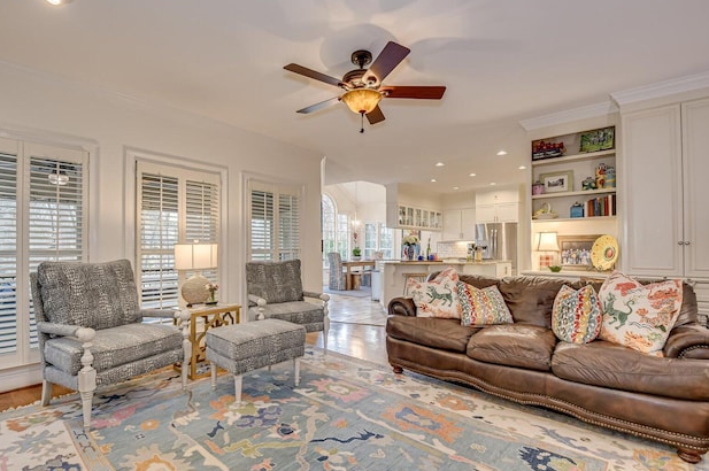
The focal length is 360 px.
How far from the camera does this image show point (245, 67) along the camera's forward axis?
9.85 ft

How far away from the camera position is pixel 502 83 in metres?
3.26

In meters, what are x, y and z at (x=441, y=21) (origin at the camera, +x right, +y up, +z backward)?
(0.57, 1.40, -2.36)

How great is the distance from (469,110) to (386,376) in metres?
2.85

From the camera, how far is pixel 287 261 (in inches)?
180

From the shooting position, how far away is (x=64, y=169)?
3.23 meters

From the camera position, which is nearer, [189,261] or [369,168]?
[189,261]

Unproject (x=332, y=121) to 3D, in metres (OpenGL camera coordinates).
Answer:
(-0.25, 1.34, -4.24)

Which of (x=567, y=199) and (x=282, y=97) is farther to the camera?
(x=567, y=199)

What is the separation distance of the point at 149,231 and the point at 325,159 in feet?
10.2

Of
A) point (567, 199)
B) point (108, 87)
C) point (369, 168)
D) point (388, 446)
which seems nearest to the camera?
point (388, 446)

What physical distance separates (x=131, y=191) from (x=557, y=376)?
4014mm

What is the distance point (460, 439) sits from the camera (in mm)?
2188

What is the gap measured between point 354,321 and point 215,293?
241 cm

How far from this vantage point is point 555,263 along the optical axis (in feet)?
15.2

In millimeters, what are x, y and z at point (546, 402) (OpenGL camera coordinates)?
(1287, -1121, -2431)

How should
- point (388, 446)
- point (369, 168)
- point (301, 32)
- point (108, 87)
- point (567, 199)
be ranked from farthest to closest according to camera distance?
point (369, 168)
point (567, 199)
point (108, 87)
point (301, 32)
point (388, 446)

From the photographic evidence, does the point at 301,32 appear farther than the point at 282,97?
No

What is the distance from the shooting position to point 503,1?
85.6 inches

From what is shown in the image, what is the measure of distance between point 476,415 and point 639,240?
246 centimetres

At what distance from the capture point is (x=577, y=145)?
4273 mm

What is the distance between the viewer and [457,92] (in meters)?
3.45

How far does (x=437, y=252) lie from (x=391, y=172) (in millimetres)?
3762
